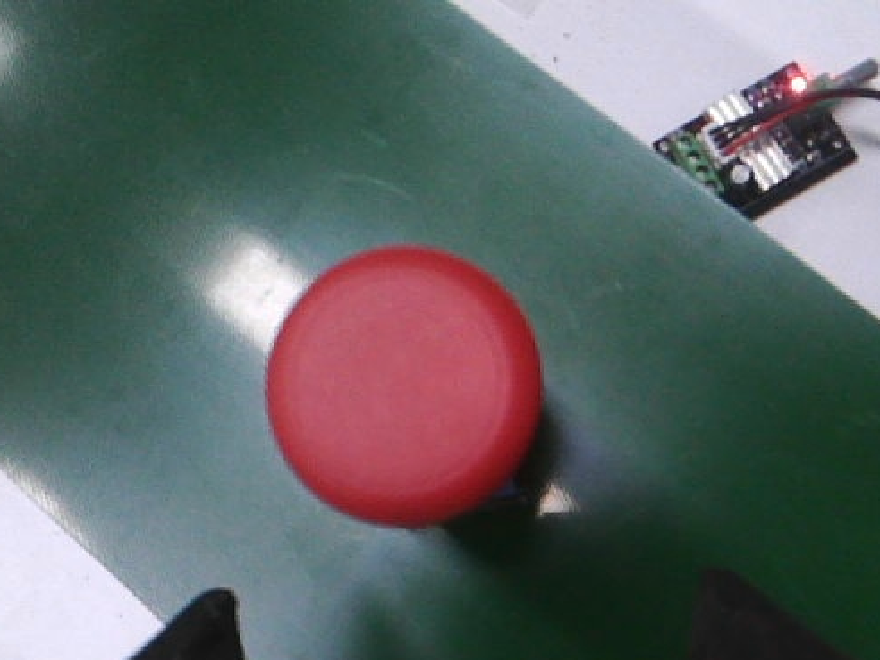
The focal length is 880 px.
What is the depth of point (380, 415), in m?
0.117
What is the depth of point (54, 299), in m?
0.205
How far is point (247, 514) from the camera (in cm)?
19.2
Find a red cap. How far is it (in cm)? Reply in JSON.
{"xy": [405, 383], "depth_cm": 11.7}
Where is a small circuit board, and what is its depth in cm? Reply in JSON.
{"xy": [759, 145], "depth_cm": 25.3}
